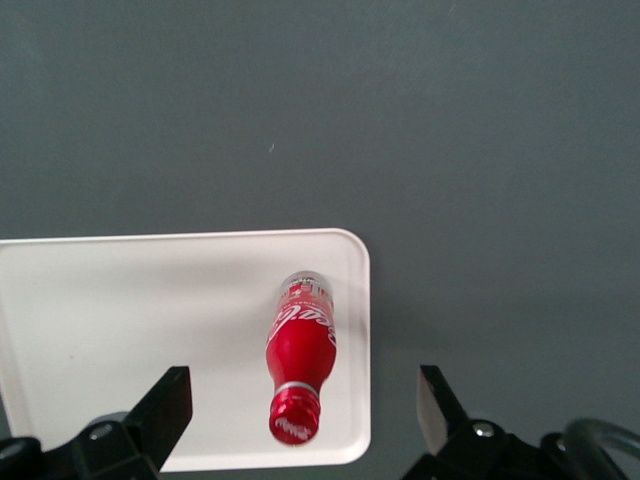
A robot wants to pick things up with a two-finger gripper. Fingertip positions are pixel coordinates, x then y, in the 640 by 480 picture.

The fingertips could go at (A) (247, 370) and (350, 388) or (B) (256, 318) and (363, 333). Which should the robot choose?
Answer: A

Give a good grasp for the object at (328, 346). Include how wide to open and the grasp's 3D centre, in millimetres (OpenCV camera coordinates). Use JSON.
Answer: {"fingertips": [[255, 375], [340, 378]], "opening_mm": 49, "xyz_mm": [-15, 79, 223]}

